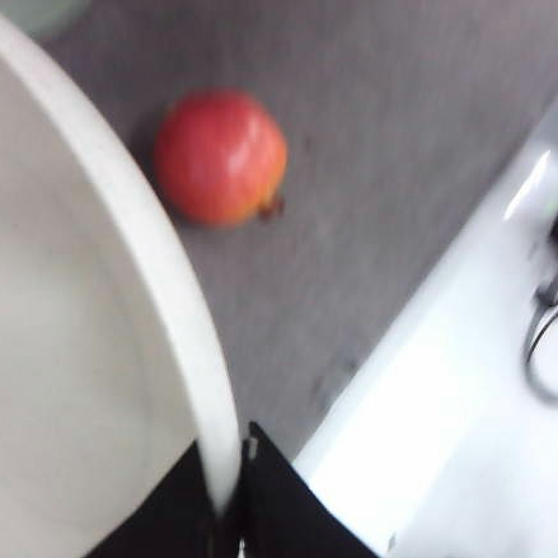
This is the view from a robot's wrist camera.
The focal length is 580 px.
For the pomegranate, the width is 79 mm.
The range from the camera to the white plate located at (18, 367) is 168 mm.
